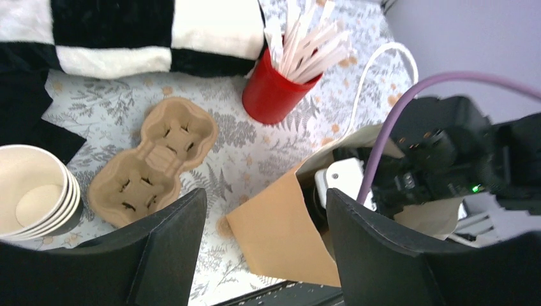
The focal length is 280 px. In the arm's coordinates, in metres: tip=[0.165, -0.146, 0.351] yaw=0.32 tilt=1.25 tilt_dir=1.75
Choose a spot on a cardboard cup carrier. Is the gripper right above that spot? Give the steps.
Cardboard cup carrier: at (134, 187)
Where the gripper would land: (189, 234)
Gap right in the picture ≈ -0.092 m
Gap up in the picture ≈ 0.064 m
Picture right, in the arm's axes = (cos(yaw), sin(yaw)) = (cos(0.32), sin(0.32)) = (0.949, 0.315)
Picture up, in the arm's axes = (-sin(yaw), cos(yaw)) = (-0.315, 0.949)
Move = gap right * picture right + gap up * picture up = -0.092 * (0.949, 0.315) + 0.064 * (-0.315, 0.949) = (-0.107, 0.032) m
Target = tip + move = (0.165, -0.146) + (-0.107, 0.032) = (0.058, -0.114) m
Distance to move = sqrt((-0.107)^2 + 0.032^2) = 0.112 m
Lined up (within 0.02 m)? 0.112 >= 0.02, so no
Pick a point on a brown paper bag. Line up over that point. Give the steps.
Brown paper bag: at (286, 252)
Where the gripper would land: (189, 234)
Gap right in the picture ≈ 0.092 m
Gap up in the picture ≈ -0.028 m
Picture right, in the arm's axes = (cos(yaw), sin(yaw)) = (cos(0.32), sin(0.32)) = (0.949, 0.315)
Picture up, in the arm's axes = (-sin(yaw), cos(yaw)) = (-0.315, 0.949)
Move = gap right * picture right + gap up * picture up = 0.092 * (0.949, 0.315) + (-0.028) * (-0.315, 0.949) = (0.096, 0.002) m
Target = tip + move = (0.165, -0.146) + (0.096, 0.002) = (0.261, -0.144) m
Distance to move = sqrt(0.096^2 + 0.002^2) = 0.096 m
Lined up to begin with (within 0.02 m)? 0.096 >= 0.02, so no
